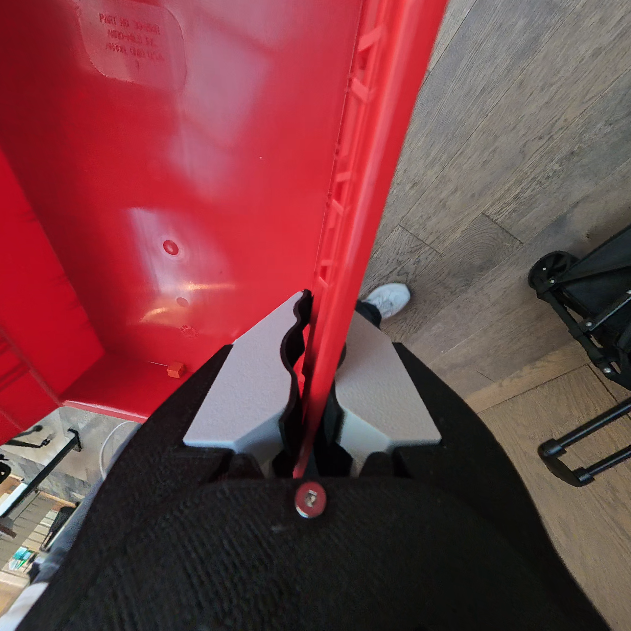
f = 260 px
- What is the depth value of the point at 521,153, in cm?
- 65.1 centimeters
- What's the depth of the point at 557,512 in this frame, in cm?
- 74.2 centimeters
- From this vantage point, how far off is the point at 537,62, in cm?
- 55.6 centimeters
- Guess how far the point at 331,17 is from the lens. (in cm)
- 9.5 centimeters
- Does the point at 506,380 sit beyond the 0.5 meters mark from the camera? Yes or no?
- Yes
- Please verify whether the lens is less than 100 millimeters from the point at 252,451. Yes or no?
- Yes
